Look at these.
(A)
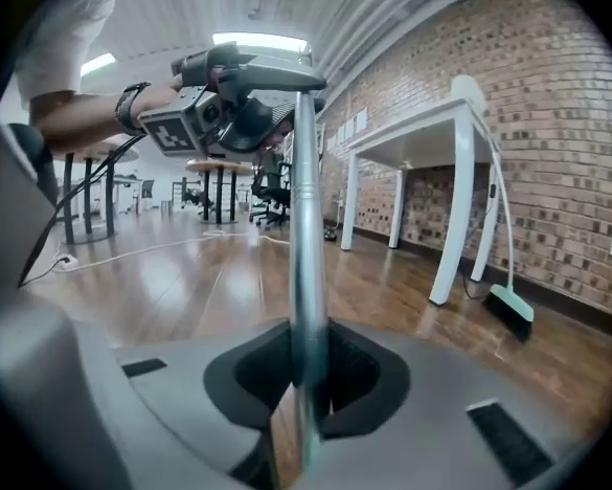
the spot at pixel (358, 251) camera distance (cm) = 106.8
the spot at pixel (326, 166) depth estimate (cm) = 246.7
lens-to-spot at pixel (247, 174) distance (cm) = 206.5
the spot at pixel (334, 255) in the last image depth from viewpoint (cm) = 94.8
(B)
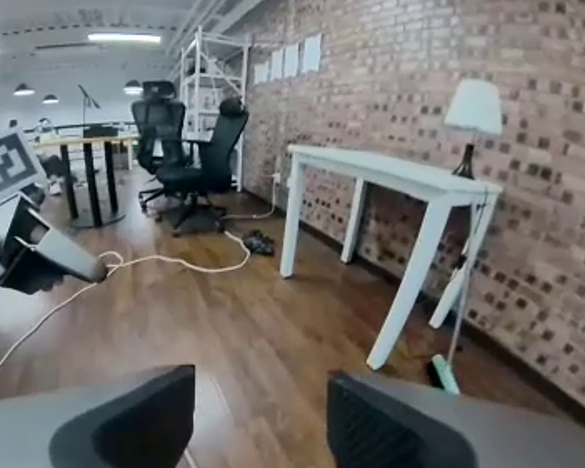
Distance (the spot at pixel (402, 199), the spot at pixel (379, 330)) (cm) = 71.0
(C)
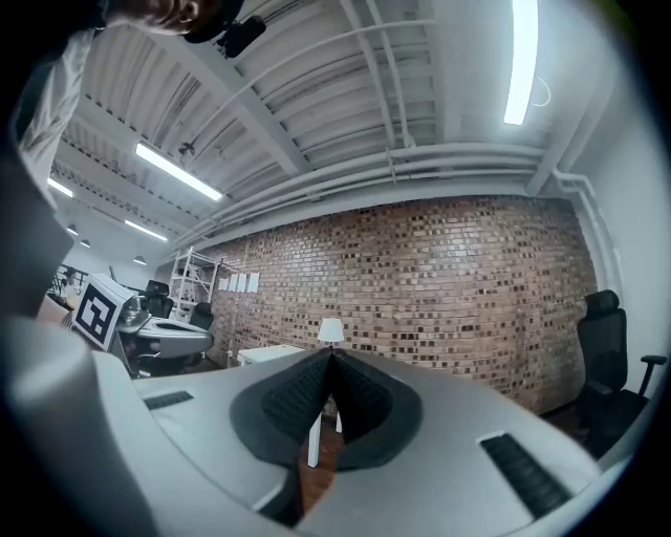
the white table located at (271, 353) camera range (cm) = 121.0
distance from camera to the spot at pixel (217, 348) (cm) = 200.2
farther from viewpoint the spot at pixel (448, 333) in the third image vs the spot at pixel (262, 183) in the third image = spot at pixel (262, 183) in the third image
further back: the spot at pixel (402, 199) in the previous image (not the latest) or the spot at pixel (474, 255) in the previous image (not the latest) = spot at pixel (402, 199) in the previous image (not the latest)
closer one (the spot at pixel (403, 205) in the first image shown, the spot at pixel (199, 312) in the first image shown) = spot at pixel (199, 312) in the first image shown
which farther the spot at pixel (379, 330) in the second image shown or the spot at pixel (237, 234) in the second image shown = spot at pixel (237, 234) in the second image shown
